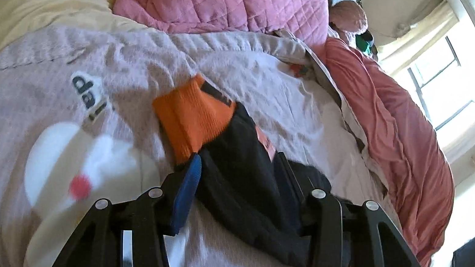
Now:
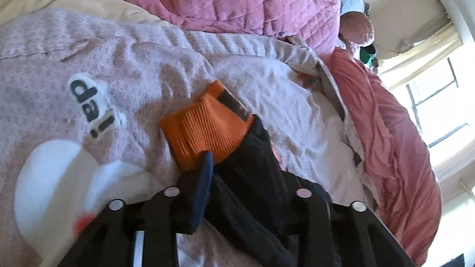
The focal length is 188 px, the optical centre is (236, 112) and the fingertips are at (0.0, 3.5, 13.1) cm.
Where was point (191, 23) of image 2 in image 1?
[176, 28]
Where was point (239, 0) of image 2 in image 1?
[217, 1]
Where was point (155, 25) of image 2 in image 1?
[142, 31]
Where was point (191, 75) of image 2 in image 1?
[173, 70]
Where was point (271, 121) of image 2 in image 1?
[258, 108]
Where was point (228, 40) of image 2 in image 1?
[211, 38]
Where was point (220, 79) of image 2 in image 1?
[203, 72]
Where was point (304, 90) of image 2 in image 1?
[294, 79]
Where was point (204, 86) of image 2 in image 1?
[187, 79]
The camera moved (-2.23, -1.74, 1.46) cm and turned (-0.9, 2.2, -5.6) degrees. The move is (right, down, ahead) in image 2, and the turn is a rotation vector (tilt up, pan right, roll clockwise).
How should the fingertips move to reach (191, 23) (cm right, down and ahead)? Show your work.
Same point in image 1: (176, 28)
Lens distortion: too large to triangulate
Depth by eye ≈ 20.1 cm
Right of the camera ≈ -5.4 cm
Down from the camera ≈ -10.5 cm
From the fingertips = (right, down, depth) - fingertips = (-5.4, -10.5, 20.1) - (0.0, 3.5, 13.1) = (-5.4, -14.0, 7.0) cm
Between the fingers? no
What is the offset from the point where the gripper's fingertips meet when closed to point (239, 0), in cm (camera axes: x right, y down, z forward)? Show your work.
Same point in image 1: (217, 1)
Lens distortion: too large to triangulate
Depth by eye ≈ 21.5 cm
Right of the camera ≈ 0.3 cm
Down from the camera ≈ -14.6 cm
From the fingertips = (right, down, depth) - fingertips = (0.3, -14.6, 21.5) - (0.0, 3.5, 13.1) = (0.3, -18.1, 8.4) cm
Between the fingers? no
